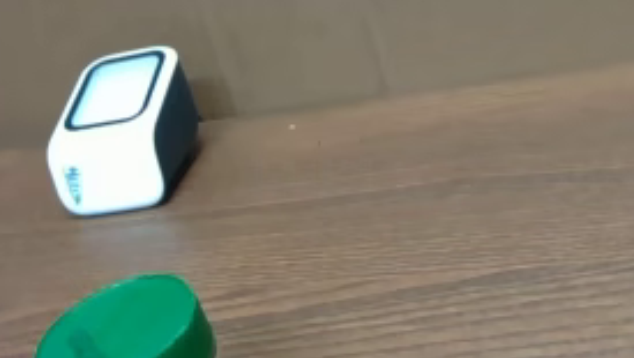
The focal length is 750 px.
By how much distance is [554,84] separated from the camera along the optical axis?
581 mm

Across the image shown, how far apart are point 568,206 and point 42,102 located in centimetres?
55.1

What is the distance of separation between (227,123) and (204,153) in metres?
0.06

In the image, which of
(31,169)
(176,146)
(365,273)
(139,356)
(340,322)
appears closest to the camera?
(139,356)

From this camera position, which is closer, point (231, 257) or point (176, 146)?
point (231, 257)

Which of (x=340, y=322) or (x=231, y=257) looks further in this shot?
(x=231, y=257)

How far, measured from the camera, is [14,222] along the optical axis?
63.2 centimetres

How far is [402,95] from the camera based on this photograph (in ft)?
2.10

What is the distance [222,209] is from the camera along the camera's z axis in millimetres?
553

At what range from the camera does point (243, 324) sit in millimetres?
428

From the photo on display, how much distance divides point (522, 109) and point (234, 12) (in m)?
0.27

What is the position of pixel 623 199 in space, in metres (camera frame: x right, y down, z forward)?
(0.180, 0.012, 0.425)

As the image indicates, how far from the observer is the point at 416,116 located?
60.0cm

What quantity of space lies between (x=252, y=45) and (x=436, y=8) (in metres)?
0.17

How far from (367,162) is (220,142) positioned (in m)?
0.16

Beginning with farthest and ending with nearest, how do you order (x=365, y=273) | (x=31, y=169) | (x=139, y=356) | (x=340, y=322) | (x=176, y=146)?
(x=31, y=169) → (x=176, y=146) → (x=365, y=273) → (x=340, y=322) → (x=139, y=356)

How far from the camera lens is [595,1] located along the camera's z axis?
1.845 ft

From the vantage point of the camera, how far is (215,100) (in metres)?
0.71

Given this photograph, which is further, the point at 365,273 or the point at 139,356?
the point at 365,273

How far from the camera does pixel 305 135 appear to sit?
0.63 m

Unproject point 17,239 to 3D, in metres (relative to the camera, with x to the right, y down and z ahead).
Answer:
(-0.229, 0.045, 0.605)

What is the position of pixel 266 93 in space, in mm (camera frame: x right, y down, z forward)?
(-45, -79, 692)

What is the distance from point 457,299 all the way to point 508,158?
5.66 inches
